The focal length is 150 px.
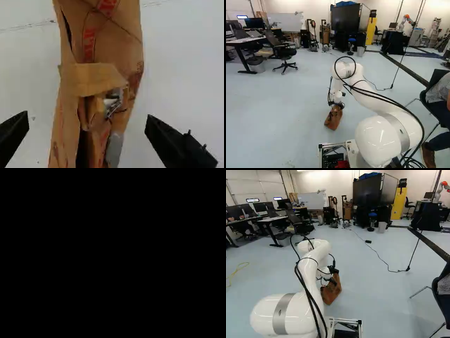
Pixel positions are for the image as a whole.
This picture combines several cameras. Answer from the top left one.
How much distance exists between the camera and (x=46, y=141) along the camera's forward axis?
44.4 centimetres

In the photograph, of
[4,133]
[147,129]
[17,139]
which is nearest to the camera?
[4,133]

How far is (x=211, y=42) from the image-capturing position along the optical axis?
17.20 inches

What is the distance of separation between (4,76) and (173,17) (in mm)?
520

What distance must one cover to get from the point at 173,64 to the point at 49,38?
0.359 m

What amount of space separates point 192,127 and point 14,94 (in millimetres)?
531

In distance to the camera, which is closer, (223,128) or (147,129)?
(147,129)

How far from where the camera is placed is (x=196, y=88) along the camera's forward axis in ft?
1.464

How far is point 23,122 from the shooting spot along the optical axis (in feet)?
0.499

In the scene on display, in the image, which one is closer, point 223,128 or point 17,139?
point 17,139

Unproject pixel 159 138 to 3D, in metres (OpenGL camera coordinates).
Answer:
(0.046, -0.054, -0.159)

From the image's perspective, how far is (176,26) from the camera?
43.0 centimetres

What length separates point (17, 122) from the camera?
13.9 cm

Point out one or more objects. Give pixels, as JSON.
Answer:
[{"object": "narrow bag", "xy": [96, 39]}, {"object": "folded paper handle", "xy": [96, 79]}]

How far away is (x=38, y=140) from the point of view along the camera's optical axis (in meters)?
0.443

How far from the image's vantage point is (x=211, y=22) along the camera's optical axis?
43.2cm

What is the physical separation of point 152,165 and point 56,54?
43.1cm

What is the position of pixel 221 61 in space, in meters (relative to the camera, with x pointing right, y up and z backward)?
(0.282, 0.059, -0.442)
